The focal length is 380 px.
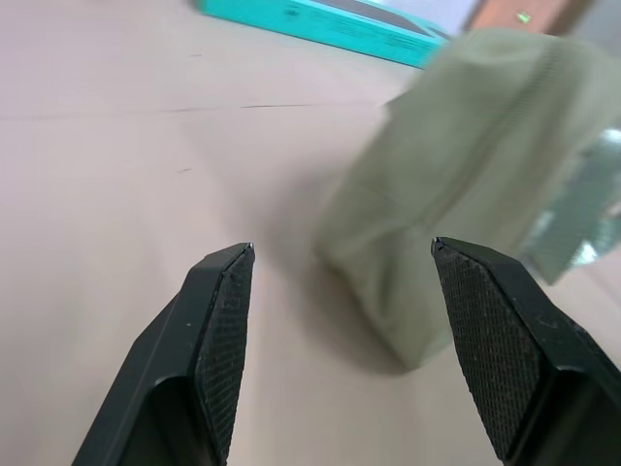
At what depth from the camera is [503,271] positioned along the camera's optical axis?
0.075 metres

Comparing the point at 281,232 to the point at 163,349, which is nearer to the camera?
the point at 163,349

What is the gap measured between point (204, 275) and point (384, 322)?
0.428ft

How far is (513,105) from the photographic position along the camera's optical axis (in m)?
0.147

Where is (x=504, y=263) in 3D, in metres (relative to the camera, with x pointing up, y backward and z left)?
(-0.006, -0.078, -0.039)

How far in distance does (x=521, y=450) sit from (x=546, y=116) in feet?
0.413

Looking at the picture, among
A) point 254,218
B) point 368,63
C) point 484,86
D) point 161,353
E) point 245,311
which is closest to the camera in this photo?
point 161,353

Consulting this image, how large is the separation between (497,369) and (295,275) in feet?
0.499

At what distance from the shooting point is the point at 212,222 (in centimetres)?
22.0

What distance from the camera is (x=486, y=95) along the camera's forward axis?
0.150 m

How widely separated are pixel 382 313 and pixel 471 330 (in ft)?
0.357

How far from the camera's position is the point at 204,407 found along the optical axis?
6.1 centimetres

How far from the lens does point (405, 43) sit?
2.021 ft

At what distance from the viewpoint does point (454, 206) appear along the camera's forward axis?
6.40 inches

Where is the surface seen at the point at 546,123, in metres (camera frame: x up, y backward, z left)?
(0.042, -0.144, -0.088)

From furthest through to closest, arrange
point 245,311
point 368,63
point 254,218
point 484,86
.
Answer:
point 368,63
point 254,218
point 484,86
point 245,311

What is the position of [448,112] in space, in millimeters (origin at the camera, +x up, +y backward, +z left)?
(51, -158, -56)

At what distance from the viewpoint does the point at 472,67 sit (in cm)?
15.2

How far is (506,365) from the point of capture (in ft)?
0.218

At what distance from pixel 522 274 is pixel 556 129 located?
0.098m

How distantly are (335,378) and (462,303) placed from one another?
0.356 ft

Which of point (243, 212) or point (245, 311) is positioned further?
point (243, 212)

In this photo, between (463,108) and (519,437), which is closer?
(519,437)
